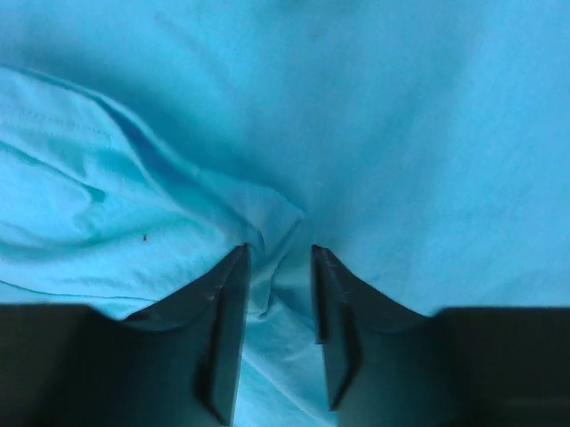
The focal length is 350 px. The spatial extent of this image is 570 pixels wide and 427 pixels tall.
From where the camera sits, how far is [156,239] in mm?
157

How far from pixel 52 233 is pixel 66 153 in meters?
0.044

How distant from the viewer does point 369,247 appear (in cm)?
15.4

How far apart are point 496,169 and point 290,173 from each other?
0.270 ft

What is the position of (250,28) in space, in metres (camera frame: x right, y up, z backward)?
(-0.014, 0.073, -0.137)

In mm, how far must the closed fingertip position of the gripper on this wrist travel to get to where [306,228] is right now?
17

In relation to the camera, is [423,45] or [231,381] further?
[423,45]

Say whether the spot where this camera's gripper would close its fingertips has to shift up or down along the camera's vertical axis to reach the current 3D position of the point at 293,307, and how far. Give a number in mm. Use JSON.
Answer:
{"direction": "down", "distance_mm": 26}

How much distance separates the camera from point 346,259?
157mm

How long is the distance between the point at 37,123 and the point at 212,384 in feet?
0.463

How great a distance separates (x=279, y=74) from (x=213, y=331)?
0.103m

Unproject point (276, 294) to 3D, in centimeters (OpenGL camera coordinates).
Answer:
(-0.4, -3.7, -15.9)

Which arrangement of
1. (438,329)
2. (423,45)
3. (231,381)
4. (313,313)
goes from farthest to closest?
1. (313,313)
2. (423,45)
3. (231,381)
4. (438,329)

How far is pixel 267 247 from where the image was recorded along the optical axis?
0.498 ft

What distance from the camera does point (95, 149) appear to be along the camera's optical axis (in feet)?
0.501

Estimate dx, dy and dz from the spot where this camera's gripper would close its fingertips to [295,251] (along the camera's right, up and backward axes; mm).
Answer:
(7, 1, -7)

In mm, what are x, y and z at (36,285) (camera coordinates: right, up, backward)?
(-125, -36, -172)

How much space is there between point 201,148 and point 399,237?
9.5 cm

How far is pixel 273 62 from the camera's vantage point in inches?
5.48

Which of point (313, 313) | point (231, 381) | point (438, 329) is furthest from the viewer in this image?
point (313, 313)

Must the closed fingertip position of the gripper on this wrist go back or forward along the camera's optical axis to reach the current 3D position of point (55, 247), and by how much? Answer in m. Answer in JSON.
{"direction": "forward", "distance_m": 0.022}

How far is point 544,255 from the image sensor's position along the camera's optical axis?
0.469 feet

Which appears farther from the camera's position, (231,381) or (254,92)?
(254,92)

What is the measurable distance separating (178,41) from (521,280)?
6.92 inches

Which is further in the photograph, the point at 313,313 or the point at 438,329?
the point at 313,313

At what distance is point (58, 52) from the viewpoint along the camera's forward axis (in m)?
0.152

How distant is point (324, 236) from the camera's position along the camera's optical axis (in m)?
0.155
